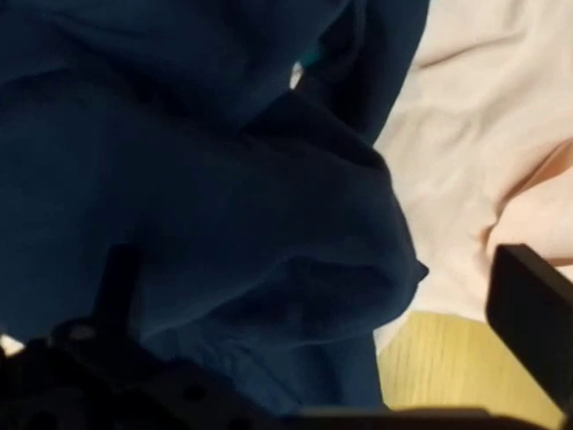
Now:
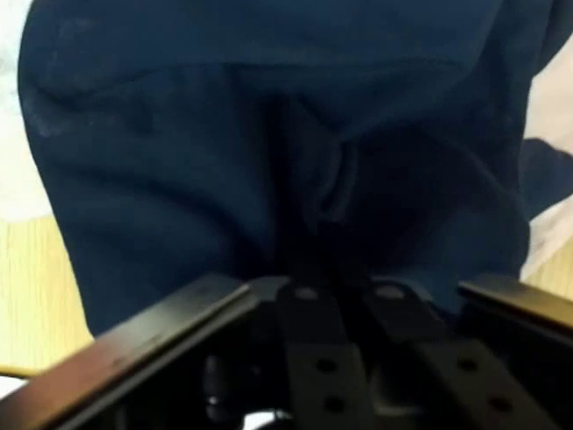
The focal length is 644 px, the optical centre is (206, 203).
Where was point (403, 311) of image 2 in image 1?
on the gripper
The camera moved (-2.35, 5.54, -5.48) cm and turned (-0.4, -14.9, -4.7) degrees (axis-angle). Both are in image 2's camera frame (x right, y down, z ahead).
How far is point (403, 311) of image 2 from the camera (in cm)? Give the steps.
In image 1: it moves with the camera, so can't triangulate
Estimated depth ≈ 11.8 cm
